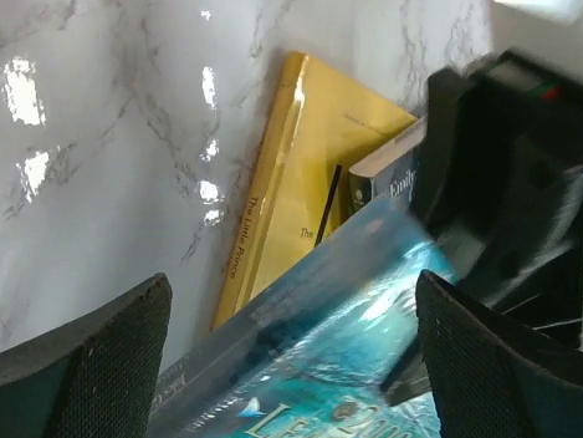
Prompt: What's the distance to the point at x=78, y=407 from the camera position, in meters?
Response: The point at x=78, y=407 sits about 0.09 meters away.

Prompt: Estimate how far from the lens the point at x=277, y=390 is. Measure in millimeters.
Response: Looks like 175 millimeters.

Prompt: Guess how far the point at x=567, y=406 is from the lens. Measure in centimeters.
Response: The depth is 6 centimeters.

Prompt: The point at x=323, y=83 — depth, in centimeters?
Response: About 29 centimeters.

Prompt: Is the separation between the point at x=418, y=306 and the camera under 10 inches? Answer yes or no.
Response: yes

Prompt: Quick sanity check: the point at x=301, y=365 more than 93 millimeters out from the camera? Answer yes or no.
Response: yes

